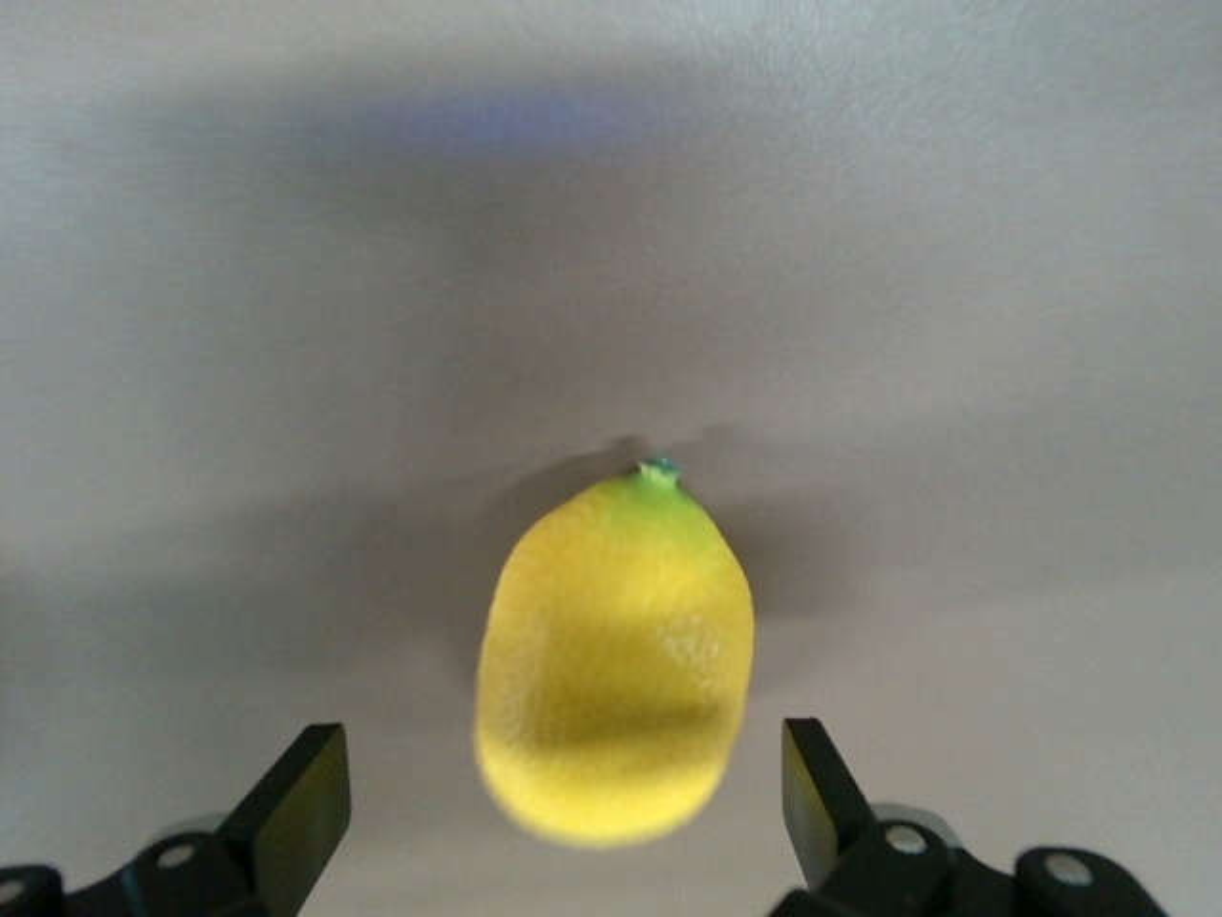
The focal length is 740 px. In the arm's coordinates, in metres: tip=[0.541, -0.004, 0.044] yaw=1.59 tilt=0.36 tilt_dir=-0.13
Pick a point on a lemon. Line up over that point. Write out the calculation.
Lemon: pixel (617, 660)
Going straight down, the gripper lands at: (567, 730)
Gap right in the picture ≈ 0.011 m
Gap up in the picture ≈ 0.025 m
Picture right, in the arm's axes = (cos(yaw), sin(yaw)) = (cos(1.59), sin(1.59)) = (-0.019, 1.000)
Picture up, in the arm's axes = (-sin(yaw), cos(yaw)) = (-1.000, -0.019)
Move = gap right · picture right + gap up · picture up = 0.011 · (-0.019, 1.000) + 0.025 · (-1.000, -0.019) = (-0.025, 0.011) m
New position = tip + move = (0.541, -0.004) + (-0.025, 0.011) = (0.516, 0.007) m
Length of the move = √((-0.025)² + 0.011²) = 0.027 m
Lined up before moving (within 0.02 m)? 0.027 ≥ 0.02, so no
